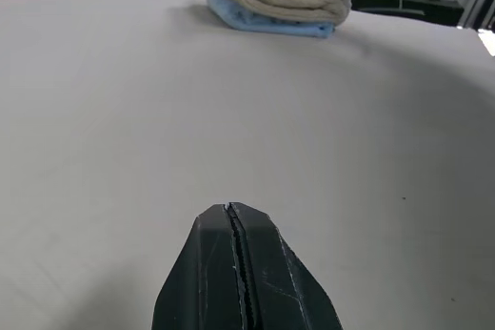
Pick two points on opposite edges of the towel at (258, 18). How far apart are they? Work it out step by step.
Physical span ≈ 15.3 cm
Edges: (207, 2), (322, 38)
Span in the image = √((322 − 207)² + (38 − 2)²) = 121 px
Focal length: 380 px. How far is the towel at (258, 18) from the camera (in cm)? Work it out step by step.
Depth = focal length × physical span ÷ span in the image = 380 × 15.3 ÷ 121 = 48.0 cm
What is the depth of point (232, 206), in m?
0.09
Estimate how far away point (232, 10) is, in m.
0.46
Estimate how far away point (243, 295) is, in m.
0.06
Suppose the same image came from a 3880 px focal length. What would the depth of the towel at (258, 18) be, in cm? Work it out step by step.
Depth = focal length × physical span ÷ span in the image = 3880 × 15.3 ÷ 121 = 490.6 cm
